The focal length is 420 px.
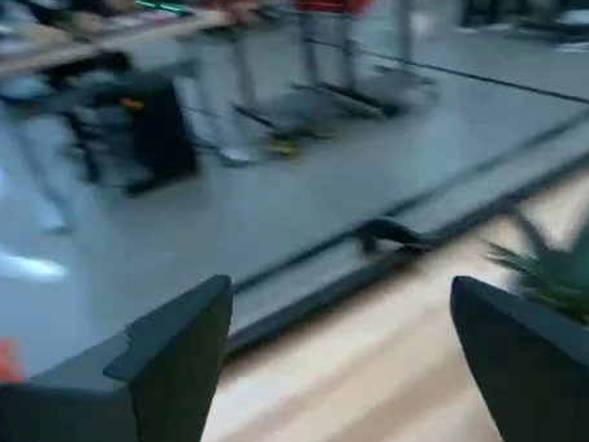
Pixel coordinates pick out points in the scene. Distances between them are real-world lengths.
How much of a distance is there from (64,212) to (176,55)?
1.117 metres

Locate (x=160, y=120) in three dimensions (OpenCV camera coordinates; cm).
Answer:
(-73.6, -55.5, 232.9)

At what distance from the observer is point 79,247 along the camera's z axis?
2.101 metres

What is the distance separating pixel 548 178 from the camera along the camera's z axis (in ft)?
1.882

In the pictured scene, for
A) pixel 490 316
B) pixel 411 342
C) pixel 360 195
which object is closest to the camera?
pixel 490 316

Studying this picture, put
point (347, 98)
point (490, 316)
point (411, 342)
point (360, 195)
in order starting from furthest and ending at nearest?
point (347, 98), point (360, 195), point (411, 342), point (490, 316)

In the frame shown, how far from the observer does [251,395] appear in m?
0.371

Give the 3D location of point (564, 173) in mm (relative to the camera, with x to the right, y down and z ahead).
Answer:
(385, -68, 586)

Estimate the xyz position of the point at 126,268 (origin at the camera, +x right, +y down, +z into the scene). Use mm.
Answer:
(-753, 213, 1907)

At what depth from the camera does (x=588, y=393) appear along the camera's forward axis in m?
0.061

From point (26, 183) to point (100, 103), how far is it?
35.17 inches

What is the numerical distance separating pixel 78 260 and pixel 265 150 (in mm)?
1283

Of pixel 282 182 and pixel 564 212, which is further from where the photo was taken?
pixel 282 182

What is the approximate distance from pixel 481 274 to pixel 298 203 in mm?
1726

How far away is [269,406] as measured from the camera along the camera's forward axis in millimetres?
361

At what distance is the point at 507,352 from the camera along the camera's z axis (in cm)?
8.1

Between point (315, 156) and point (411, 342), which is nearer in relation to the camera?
point (411, 342)

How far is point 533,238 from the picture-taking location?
324mm

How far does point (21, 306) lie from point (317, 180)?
4.969ft

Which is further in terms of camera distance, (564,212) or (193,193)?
(193,193)

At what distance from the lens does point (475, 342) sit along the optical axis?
0.093 metres

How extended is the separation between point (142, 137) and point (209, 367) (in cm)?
243.7

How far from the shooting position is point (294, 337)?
0.419m
